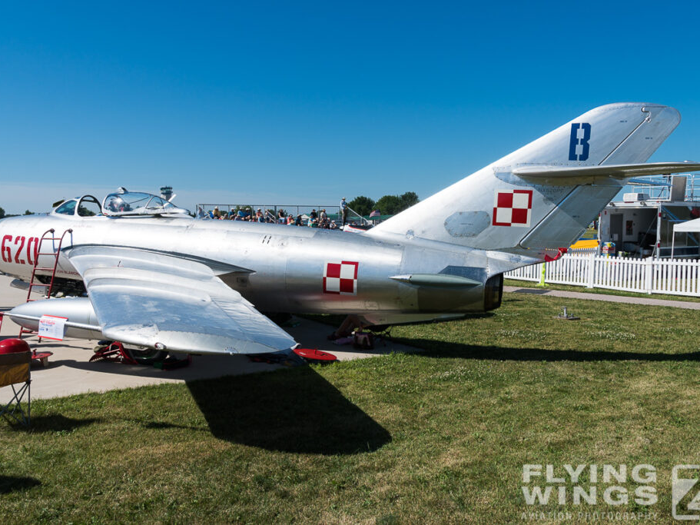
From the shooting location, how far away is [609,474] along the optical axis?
471 centimetres

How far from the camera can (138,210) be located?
32.6 feet

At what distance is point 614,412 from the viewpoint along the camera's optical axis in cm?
625

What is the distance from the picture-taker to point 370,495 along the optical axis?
4.31 m

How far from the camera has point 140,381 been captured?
7281 mm

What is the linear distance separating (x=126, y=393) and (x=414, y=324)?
6952 millimetres

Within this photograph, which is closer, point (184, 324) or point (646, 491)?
point (646, 491)

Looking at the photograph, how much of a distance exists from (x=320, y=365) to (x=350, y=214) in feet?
62.1

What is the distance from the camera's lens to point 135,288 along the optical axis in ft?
23.5

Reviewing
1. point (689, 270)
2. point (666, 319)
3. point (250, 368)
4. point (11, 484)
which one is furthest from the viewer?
point (689, 270)

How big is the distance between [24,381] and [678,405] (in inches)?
311

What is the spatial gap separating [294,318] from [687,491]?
29.5 feet

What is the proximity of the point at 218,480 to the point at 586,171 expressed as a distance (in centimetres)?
664

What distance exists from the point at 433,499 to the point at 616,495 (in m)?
1.62

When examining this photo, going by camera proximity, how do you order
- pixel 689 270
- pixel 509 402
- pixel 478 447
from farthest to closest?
pixel 689 270
pixel 509 402
pixel 478 447

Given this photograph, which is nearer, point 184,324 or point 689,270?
point 184,324

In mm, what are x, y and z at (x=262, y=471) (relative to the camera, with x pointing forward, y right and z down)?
(4693, -839, 1998)

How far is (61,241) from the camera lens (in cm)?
977

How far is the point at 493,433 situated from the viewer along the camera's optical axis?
221 inches

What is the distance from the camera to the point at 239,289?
8.64 metres

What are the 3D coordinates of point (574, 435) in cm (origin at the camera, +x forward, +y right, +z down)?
(556, 250, 193)

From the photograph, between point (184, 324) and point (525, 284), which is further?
point (525, 284)

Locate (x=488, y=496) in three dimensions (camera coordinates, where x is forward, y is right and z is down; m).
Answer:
(4.33, 1.20, 2.04)
